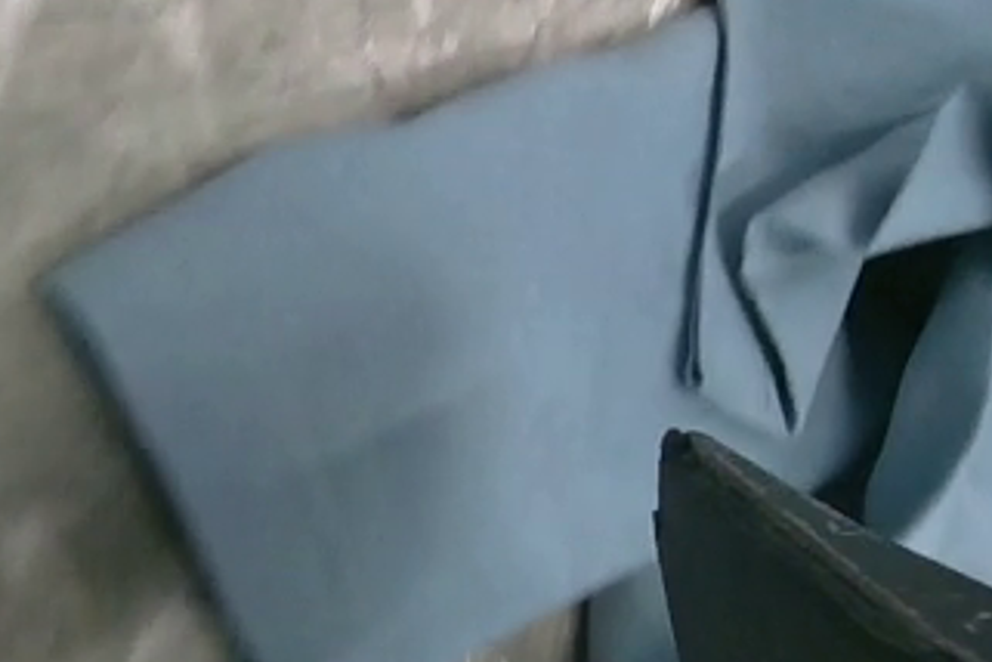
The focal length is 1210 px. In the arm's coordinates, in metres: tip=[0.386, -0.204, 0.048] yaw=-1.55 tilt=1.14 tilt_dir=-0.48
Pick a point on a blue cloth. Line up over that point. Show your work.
Blue cloth: pixel (403, 360)
Where the gripper would land: (175, 438)
Gap right in the picture ≈ 0.040 m
Gap up in the picture ≈ 0.011 m
Picture right, in the arm's axes = (cos(yaw), sin(yaw)) = (cos(-1.55), sin(-1.55)) = (0.021, -1.000)
Picture up, in the arm's axes = (-sin(yaw), cos(yaw)) = (1.000, 0.021)
Move = gap right · picture right + gap up · picture up = 0.040 · (0.021, -1.000) + 0.011 · (1.000, 0.021) = (0.012, -0.040) m
Target = tip + move = (0.386, -0.204) + (0.012, -0.040) = (0.398, -0.244) m
Length of the move = √(0.012² + (-0.040)²) = 0.042 m
Lined up to begin with (within 0.02 m)? 0.042 ≥ 0.02, so no
